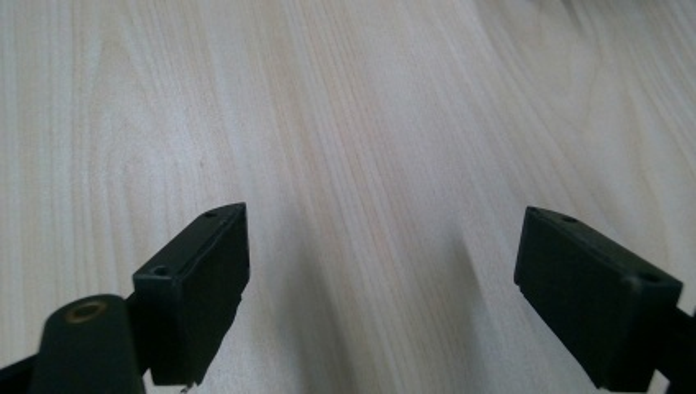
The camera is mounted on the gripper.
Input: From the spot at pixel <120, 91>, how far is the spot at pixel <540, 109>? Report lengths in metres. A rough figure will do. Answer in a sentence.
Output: The direct distance between the spot at pixel <120, 91> and the spot at pixel <540, 109> works out to 0.16 m.
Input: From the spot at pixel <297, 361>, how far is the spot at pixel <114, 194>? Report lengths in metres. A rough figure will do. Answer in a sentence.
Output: The direct distance between the spot at pixel <297, 361> and the spot at pixel <114, 194> works out to 0.09 m.
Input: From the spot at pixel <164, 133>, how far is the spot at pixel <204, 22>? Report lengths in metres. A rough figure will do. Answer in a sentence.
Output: The direct distance between the spot at pixel <164, 133> and the spot at pixel <204, 22> works out to 0.05 m.
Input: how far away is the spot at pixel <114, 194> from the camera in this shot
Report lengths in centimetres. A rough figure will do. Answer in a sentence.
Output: The estimated depth of the spot at pixel <114, 194> from the camera is 13 cm.
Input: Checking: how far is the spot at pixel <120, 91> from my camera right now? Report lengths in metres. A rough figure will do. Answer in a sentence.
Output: The spot at pixel <120, 91> appears at a camera distance of 0.14 m.
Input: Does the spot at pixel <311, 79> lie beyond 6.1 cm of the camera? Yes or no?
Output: Yes
